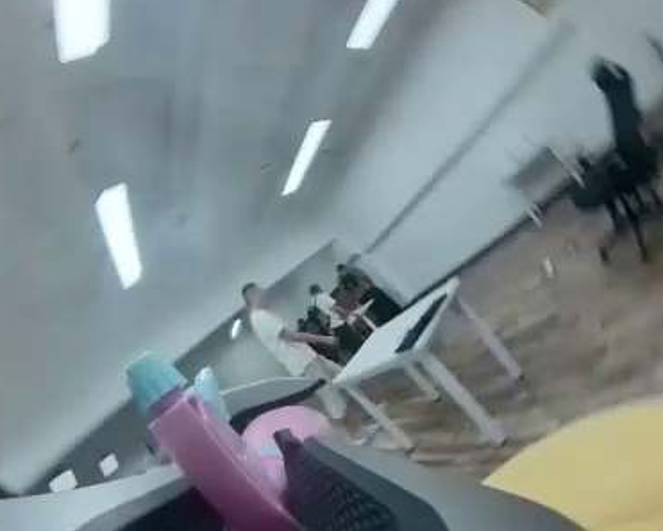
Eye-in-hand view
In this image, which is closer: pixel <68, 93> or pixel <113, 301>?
Pixel <68, 93>, by the look of it.
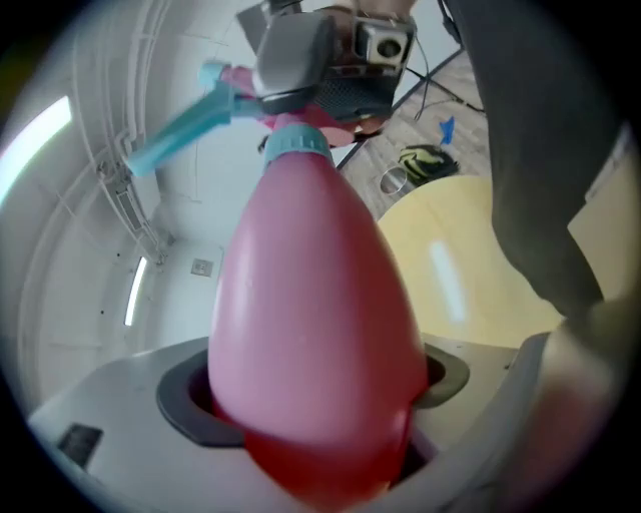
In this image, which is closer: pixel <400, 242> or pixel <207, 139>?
Pixel <400, 242>, by the look of it.
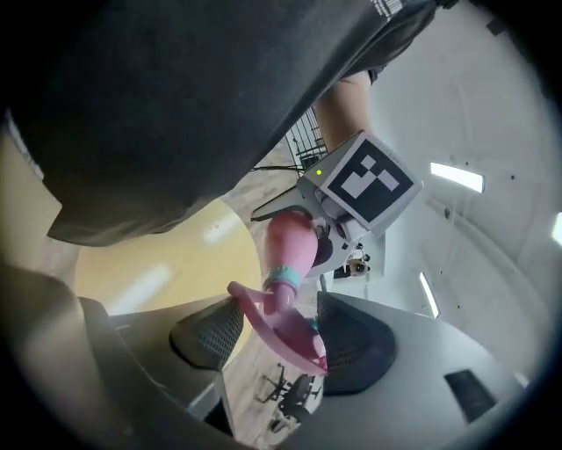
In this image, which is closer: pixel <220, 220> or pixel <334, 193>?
Pixel <334, 193>, by the look of it.
